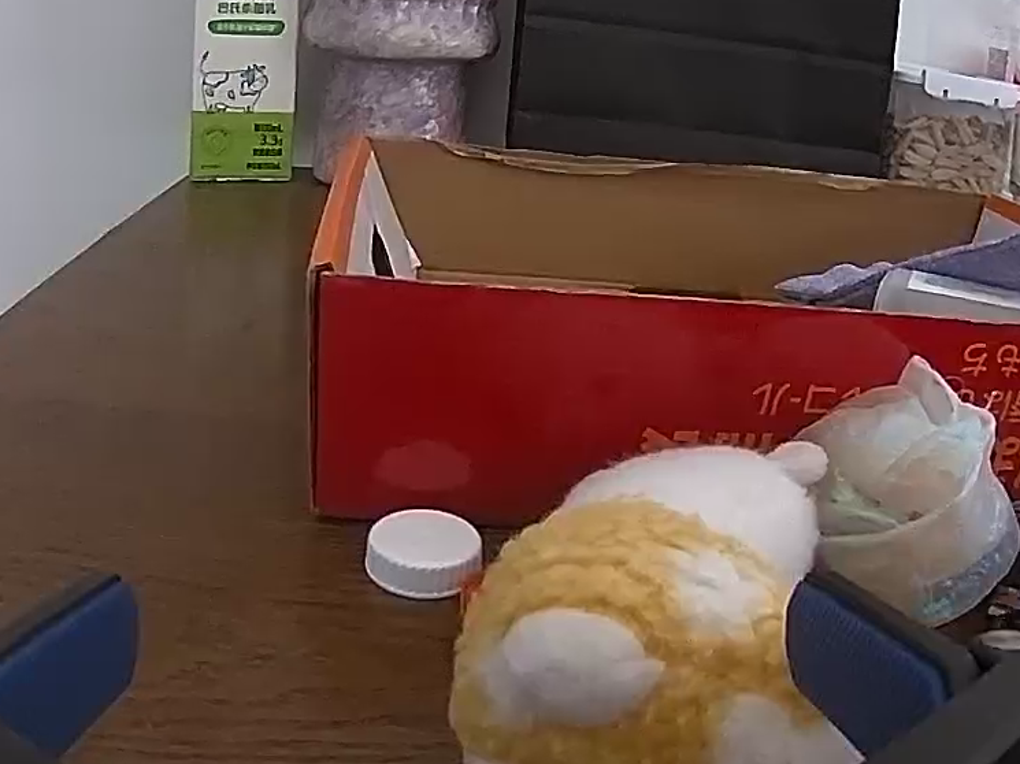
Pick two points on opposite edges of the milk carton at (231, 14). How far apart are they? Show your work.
Real size ≈ 6.9 cm
Edges: (195, 13), (297, 18)
Apparent size = sqrt((297 - 195)^2 + (18 - 13)^2) = 102 px
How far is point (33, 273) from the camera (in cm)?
81.7
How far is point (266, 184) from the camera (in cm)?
68.6
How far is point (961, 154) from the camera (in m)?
0.654
